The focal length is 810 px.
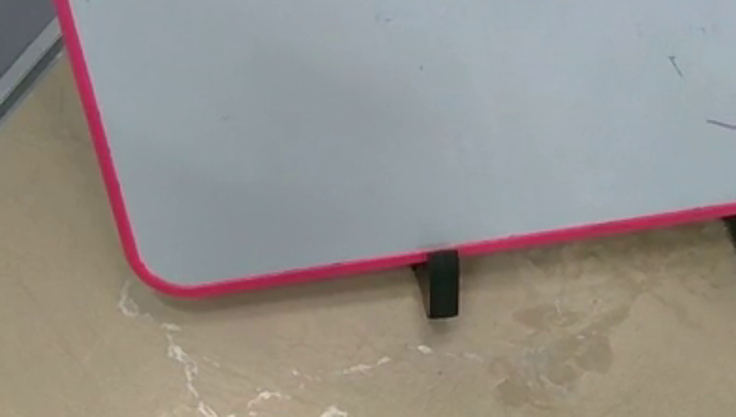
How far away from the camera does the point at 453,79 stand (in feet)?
1.082

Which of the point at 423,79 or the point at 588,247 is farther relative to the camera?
the point at 588,247

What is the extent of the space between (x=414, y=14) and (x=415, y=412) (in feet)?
0.550

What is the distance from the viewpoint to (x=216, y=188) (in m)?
0.335

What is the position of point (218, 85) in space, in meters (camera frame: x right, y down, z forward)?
(-0.059, -0.047, 0.321)

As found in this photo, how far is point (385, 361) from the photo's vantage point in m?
0.363

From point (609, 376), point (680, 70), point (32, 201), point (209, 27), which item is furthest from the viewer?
point (32, 201)

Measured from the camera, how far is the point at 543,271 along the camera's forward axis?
38.3 cm

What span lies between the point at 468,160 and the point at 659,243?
4.51 inches

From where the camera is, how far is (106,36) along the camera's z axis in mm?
310

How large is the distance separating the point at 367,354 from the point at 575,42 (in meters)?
0.158

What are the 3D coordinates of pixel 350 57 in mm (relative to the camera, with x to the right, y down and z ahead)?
(-7, -57, 322)

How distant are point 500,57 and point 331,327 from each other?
13.8 cm

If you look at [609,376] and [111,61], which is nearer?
[111,61]

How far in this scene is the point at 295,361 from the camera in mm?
361

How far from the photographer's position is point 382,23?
1.046 ft

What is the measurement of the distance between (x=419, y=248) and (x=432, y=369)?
0.056 m

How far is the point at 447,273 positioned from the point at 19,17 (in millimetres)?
274

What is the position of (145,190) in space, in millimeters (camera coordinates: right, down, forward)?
(-92, -7, 333)

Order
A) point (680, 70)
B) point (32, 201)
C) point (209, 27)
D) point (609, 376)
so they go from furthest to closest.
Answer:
point (32, 201)
point (609, 376)
point (680, 70)
point (209, 27)

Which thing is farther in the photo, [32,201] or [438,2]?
[32,201]

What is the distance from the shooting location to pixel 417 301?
37.4 cm

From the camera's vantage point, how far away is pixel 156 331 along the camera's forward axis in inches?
14.34
